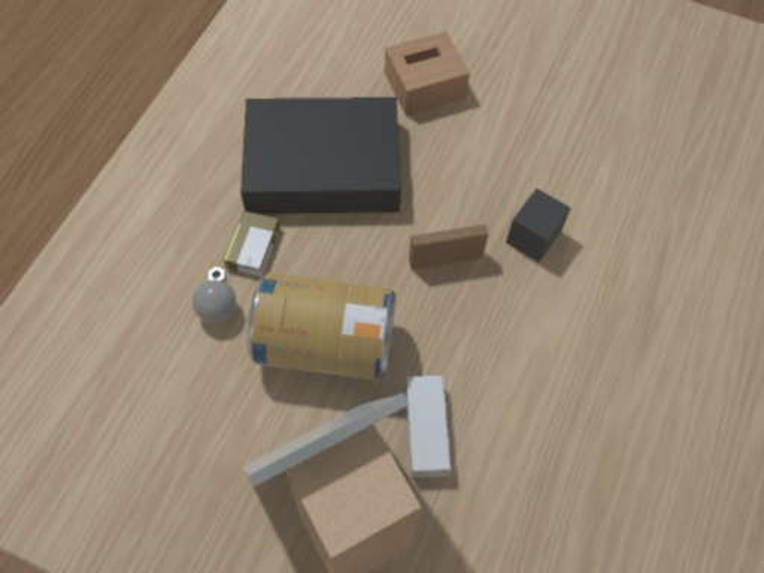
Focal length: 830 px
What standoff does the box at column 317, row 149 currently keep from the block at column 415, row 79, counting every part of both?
0.5 inches
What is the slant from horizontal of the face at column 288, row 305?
4°
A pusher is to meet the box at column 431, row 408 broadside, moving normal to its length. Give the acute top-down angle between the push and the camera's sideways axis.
5°
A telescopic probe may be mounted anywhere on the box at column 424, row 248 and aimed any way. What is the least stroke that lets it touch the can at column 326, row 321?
1.8 inches
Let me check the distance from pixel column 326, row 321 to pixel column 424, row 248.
4.9 inches
